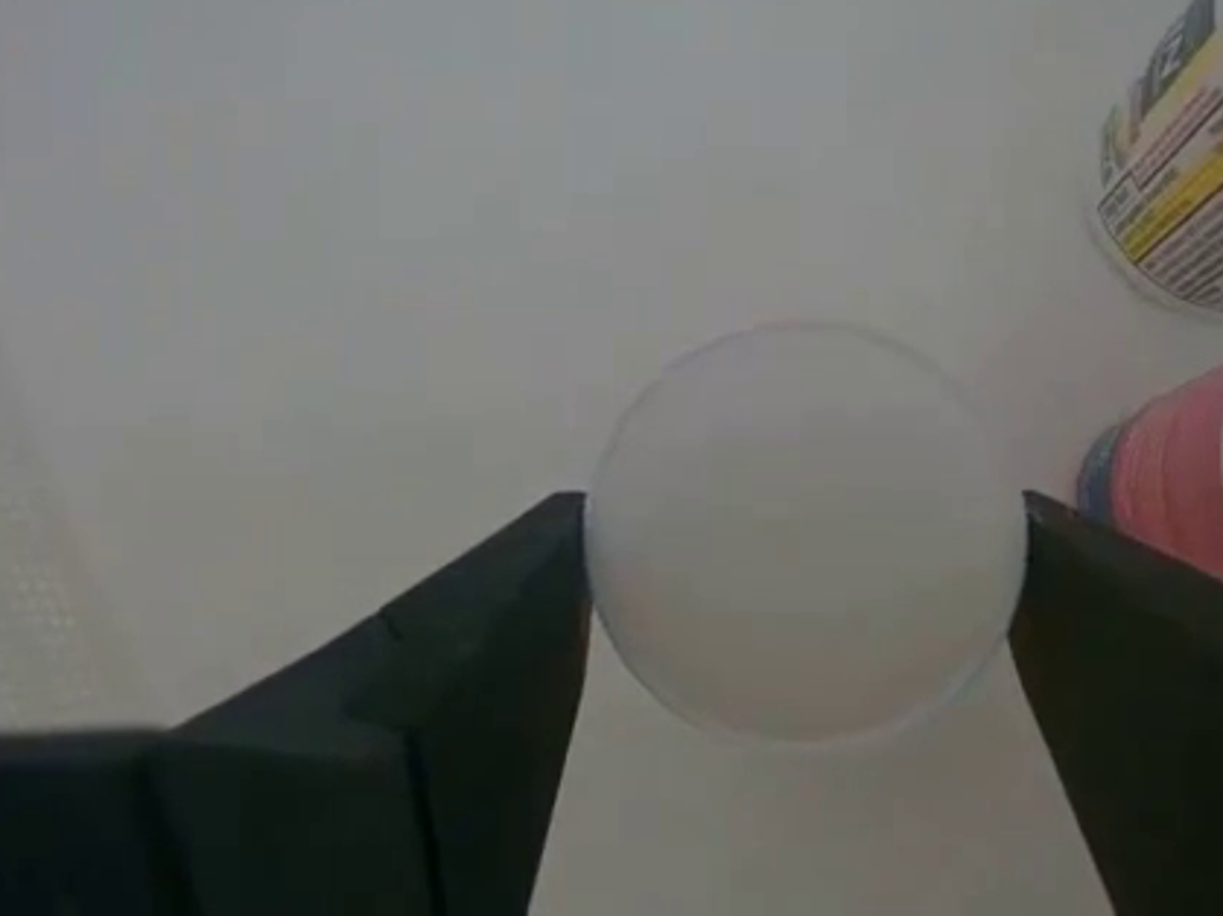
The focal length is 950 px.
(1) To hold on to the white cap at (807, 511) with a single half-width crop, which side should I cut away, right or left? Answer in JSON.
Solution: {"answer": "left"}
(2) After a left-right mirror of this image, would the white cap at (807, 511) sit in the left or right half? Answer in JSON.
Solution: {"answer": "left"}
